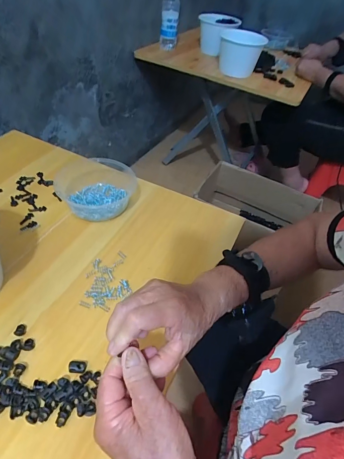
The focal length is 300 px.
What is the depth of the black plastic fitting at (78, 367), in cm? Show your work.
Endpoints: (68, 366), (86, 366)
Physical span: about 2.3 cm
Apparent span = 86 - 68 = 18 px
Distance = focal length * physical span / apparent span = 300 * 2.3 / 18 = 38.3 cm
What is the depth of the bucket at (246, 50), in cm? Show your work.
Endpoints: (243, 29), (243, 78)
Physical span: about 18.1 cm
Apparent span = 78 - 29 = 49 px
Distance = focal length * physical span / apparent span = 300 * 18.1 / 49 = 110.8 cm
